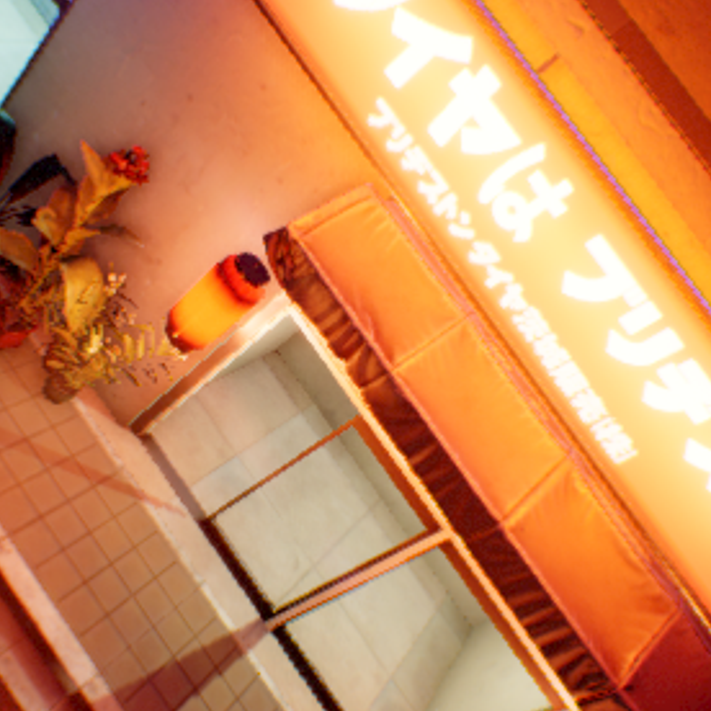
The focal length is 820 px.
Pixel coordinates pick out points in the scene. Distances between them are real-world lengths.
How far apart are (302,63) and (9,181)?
3637 millimetres

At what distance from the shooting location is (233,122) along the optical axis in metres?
6.75

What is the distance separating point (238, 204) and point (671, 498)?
404cm

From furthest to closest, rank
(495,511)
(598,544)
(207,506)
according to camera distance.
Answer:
(207,506), (598,544), (495,511)

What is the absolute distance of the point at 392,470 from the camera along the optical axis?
23.7 ft

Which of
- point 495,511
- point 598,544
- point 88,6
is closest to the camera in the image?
point 495,511

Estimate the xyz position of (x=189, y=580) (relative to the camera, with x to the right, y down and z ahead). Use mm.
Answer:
(-1642, 2193, 7882)

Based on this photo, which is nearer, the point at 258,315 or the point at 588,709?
the point at 588,709

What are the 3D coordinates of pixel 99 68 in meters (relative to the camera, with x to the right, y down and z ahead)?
(-2.29, -2.54, 7.17)

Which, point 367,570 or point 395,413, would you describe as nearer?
point 395,413

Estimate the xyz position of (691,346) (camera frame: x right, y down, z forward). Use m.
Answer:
(2.15, -0.06, 5.55)

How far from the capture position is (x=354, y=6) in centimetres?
587

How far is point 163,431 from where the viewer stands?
342 inches

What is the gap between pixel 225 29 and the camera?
21.5ft

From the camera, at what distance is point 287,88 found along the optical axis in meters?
6.46

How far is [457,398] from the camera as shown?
6.10 meters

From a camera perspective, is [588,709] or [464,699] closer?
[588,709]

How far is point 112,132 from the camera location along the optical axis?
24.0 ft

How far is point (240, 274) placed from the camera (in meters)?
6.21

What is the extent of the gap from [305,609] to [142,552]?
1.67 meters

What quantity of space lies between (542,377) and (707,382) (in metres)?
1.06

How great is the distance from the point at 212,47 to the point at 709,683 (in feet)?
20.1

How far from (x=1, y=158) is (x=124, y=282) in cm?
154
